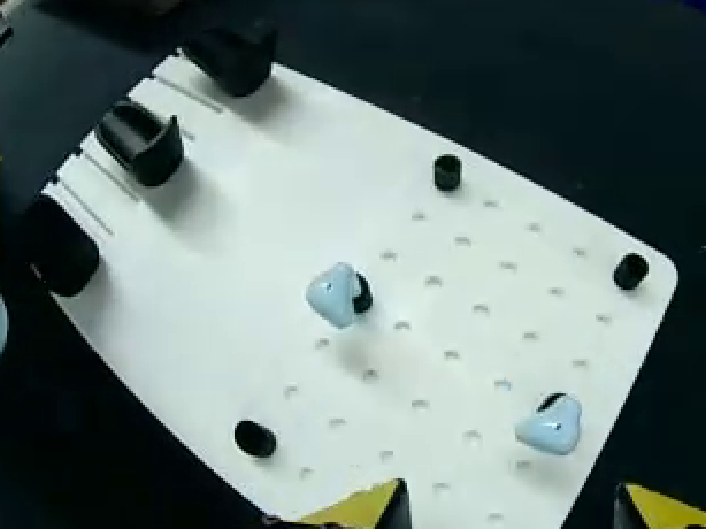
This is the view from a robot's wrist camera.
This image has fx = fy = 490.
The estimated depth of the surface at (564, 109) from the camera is 21.4 cm.
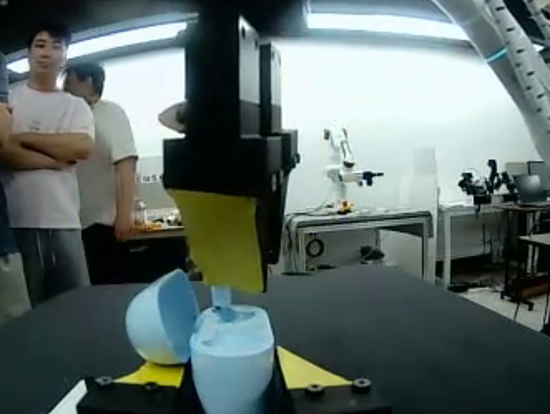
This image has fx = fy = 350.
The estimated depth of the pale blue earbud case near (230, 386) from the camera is 9.1 cm.
